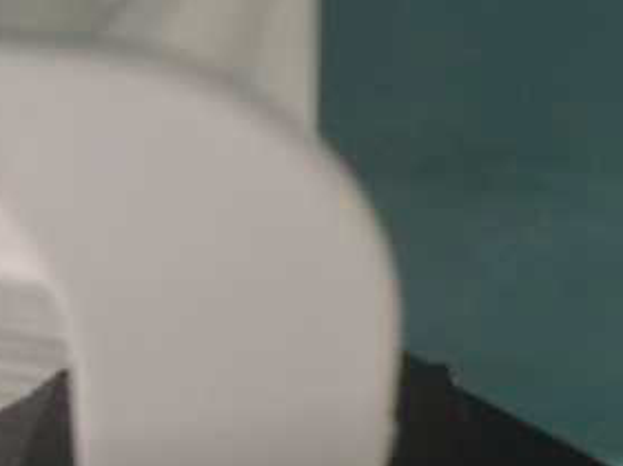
Operator: Can you tell if pixel [200, 418] is closer to the camera than pixel [466, 238]?
A) No
B) Yes
Robot: B)
Operator: How far away from the viewer does pixel [579, 316] sit?
A) 47.3 cm
B) 10.9 cm
C) 98.2 cm
D) 22.7 cm
Robot: D)
Operator: Camera-wise, pixel [262, 331] or pixel [484, 14], which is closer?
A) pixel [484, 14]
B) pixel [262, 331]
Robot: B)
Operator: what depth is pixel [442, 127] at
A) 44.5 cm
B) 21.5 cm
C) 30.9 cm
Robot: B)
Operator: Estimate, in the real 3D scene, the distance from pixel [466, 238] to pixel [327, 65].
A) 3.6 cm
B) 1.9 cm
Robot: A)
Operator: Give me the direct distance from pixel [442, 127] to pixel [200, 418].
A) 13.8 cm
B) 8.9 cm
Robot: A)
